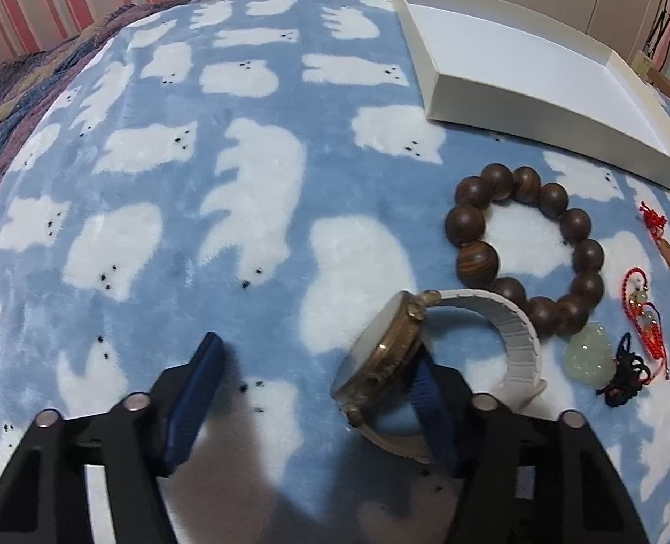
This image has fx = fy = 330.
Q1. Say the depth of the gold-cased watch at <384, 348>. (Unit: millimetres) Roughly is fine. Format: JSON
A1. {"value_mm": 89}

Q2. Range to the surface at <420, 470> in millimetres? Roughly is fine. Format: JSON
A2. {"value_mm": 104}

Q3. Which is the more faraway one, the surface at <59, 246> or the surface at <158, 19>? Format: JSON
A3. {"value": "surface at <158, 19>"}

